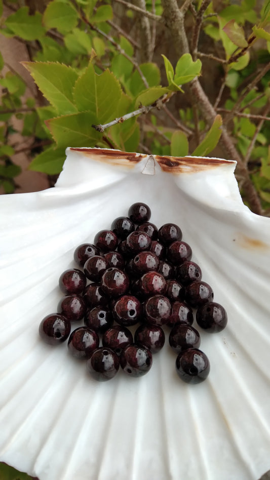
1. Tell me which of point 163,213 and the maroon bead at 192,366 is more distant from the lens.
point 163,213
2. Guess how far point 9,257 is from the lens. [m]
0.144
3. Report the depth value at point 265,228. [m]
0.137
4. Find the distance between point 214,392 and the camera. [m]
0.124
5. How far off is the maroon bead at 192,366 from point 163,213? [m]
0.067
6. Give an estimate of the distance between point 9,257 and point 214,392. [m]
0.086
